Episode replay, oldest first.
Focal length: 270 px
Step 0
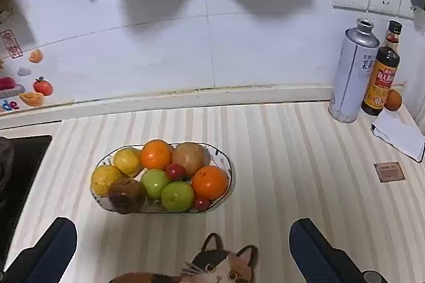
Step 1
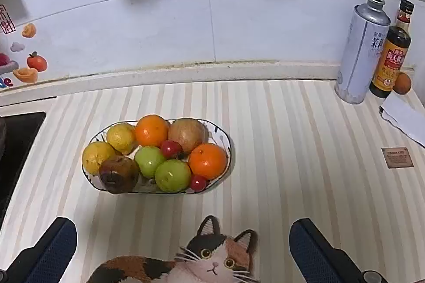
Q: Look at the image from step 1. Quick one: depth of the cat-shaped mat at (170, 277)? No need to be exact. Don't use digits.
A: thirty-seven centimetres
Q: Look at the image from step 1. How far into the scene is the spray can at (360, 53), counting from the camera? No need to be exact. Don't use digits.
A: forty-two centimetres
